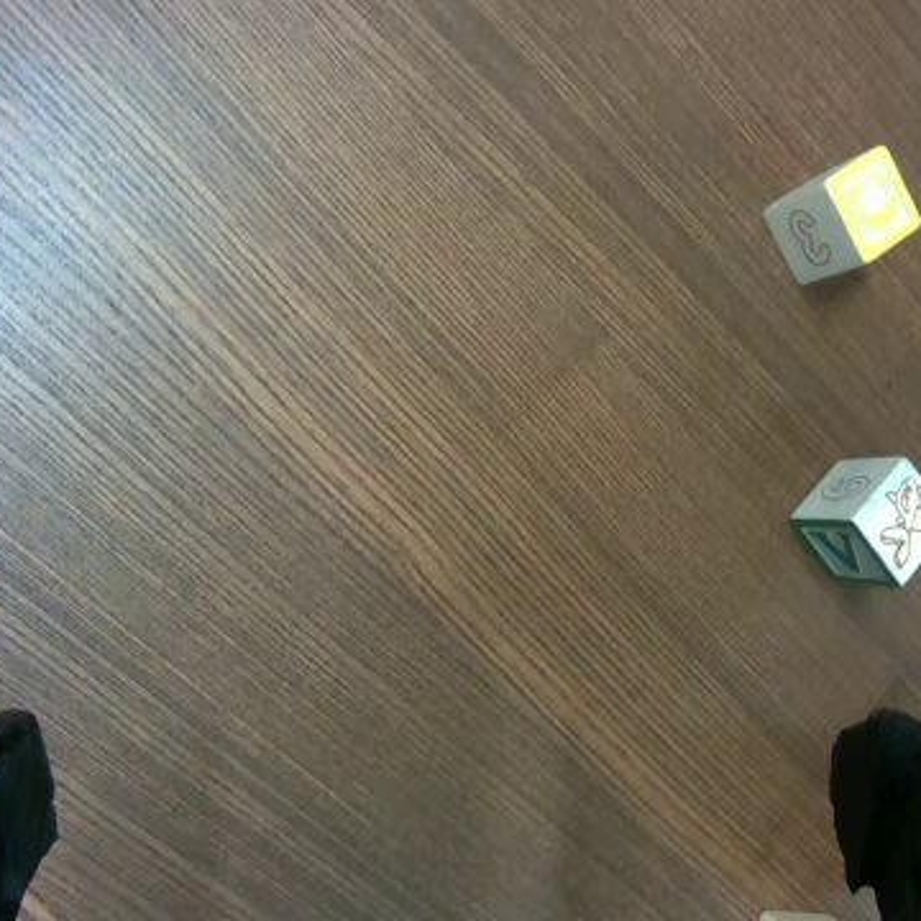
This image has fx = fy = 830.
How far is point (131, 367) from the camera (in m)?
0.220
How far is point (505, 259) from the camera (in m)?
0.256
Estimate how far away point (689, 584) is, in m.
0.270
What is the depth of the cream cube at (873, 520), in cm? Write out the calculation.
Physical size: about 4.2 cm
Opposite edges: (826, 568), (919, 476)
Apparent size = sqrt((919 - 826)^2 + (568 - 476)^2) = 131 px
Depth = focal length * physical size / apparent size = 830 * 4.2 / 131 = 26.6 cm
